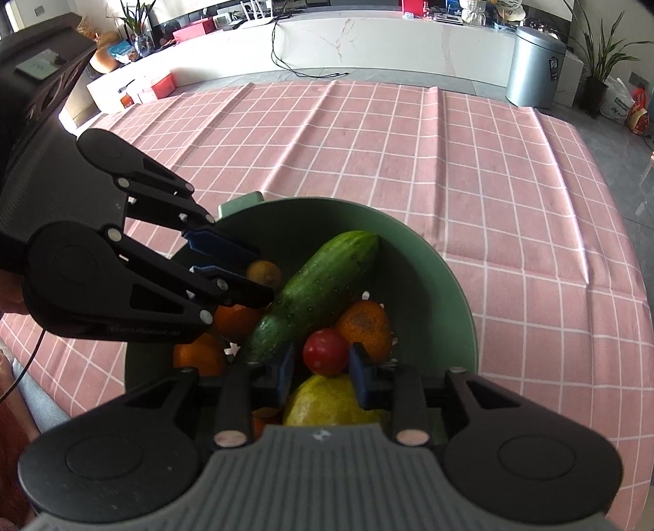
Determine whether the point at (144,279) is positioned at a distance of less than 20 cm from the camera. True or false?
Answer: true
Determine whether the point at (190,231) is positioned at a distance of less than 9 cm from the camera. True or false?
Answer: false
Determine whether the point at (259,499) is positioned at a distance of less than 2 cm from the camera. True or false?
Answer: false
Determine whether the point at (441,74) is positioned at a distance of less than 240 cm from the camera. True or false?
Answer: true
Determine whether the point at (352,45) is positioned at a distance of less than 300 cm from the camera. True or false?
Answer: true
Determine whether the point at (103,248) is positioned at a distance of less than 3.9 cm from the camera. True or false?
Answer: false
